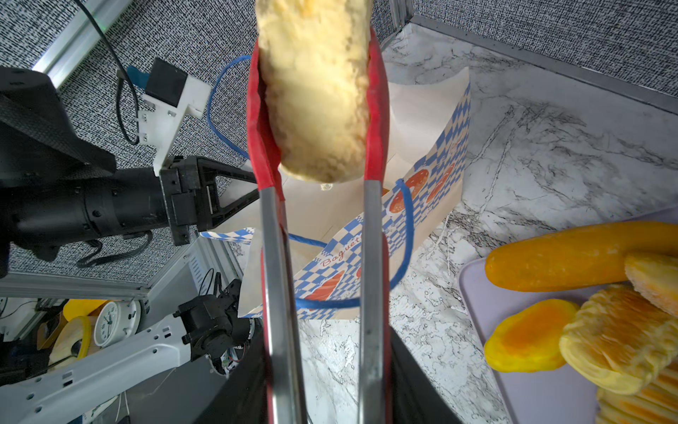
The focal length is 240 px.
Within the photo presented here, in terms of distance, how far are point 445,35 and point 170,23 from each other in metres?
0.566

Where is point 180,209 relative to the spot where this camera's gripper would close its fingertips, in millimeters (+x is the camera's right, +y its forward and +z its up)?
(-127, 111, 46)

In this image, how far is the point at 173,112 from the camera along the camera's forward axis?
0.213 metres

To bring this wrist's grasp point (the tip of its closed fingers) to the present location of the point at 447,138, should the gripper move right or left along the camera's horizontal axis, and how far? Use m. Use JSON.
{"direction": "right", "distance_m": 0.101}

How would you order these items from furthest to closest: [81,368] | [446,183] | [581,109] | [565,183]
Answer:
1. [581,109]
2. [565,183]
3. [81,368]
4. [446,183]

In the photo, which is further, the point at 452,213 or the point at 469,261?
the point at 452,213

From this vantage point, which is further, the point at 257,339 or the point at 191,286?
the point at 191,286

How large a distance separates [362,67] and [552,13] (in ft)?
1.829

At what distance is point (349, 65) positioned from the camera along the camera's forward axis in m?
0.094

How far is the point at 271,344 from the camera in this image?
7.0cm

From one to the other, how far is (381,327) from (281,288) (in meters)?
0.032

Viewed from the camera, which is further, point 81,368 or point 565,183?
point 565,183

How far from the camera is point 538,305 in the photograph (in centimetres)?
31.4

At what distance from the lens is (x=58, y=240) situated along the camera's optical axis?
0.646ft

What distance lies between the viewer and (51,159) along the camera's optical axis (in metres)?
0.169

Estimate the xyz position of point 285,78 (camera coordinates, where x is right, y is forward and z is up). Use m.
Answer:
(-0.018, 0.099, 0.049)

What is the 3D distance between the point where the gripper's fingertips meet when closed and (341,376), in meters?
0.383

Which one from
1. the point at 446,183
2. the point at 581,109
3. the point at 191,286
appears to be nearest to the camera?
the point at 446,183

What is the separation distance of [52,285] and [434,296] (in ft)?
2.587

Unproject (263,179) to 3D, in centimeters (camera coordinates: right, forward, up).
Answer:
(-2.4, 8.6, 0.8)

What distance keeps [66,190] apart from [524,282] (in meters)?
0.493

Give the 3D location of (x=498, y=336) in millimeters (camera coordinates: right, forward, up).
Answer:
(225, 314, -165)

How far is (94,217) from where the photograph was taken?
0.199 metres

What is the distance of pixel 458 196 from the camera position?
0.393 m

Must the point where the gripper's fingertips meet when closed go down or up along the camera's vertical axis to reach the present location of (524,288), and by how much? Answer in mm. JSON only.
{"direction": "down", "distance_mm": 55}

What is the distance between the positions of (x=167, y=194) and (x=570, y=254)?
450mm

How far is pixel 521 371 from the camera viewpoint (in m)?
0.292
